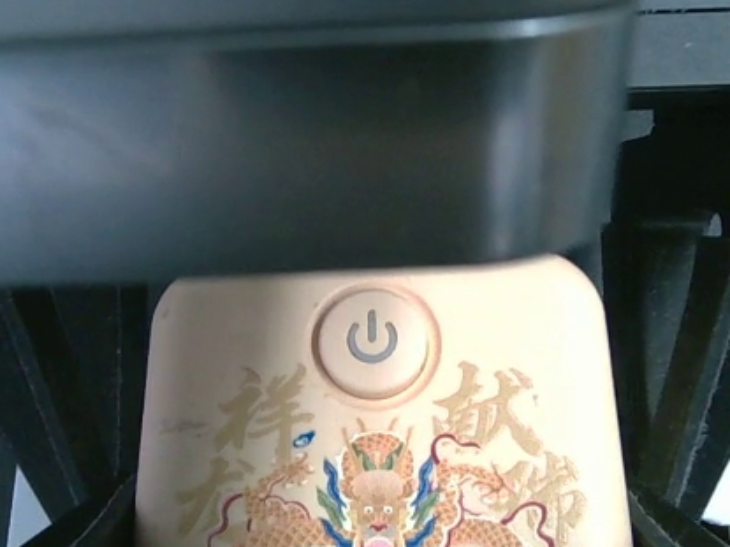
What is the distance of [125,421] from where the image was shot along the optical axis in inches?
4.79

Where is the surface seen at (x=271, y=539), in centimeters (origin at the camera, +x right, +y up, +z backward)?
(-1.0, -3.0, -7.8)

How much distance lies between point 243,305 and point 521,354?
35 mm

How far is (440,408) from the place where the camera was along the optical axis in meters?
0.08

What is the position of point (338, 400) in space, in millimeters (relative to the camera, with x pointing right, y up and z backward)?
(-3, -15, -82)

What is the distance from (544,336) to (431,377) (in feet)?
0.05

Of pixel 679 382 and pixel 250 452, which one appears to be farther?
pixel 679 382

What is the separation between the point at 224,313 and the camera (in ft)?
0.28

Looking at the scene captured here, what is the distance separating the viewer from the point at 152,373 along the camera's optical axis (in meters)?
0.09

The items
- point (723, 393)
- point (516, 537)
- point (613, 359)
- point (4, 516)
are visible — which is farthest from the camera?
point (4, 516)

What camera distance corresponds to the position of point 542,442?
8.0cm

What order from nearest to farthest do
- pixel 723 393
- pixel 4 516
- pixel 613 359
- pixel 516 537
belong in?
pixel 516 537
pixel 723 393
pixel 613 359
pixel 4 516

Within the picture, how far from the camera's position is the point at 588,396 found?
0.270 feet

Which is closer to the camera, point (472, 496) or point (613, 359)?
point (472, 496)

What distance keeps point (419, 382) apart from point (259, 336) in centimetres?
2.0

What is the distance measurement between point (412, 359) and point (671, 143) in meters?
0.06

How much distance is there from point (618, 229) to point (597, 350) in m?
0.06

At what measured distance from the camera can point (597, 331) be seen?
86 mm

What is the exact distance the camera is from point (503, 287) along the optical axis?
0.09 metres

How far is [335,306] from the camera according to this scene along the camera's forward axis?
0.278ft

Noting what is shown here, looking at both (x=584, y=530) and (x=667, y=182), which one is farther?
(x=667, y=182)

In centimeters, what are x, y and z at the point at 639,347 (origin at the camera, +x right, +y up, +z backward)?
(5.1, -1.4, -12.6)
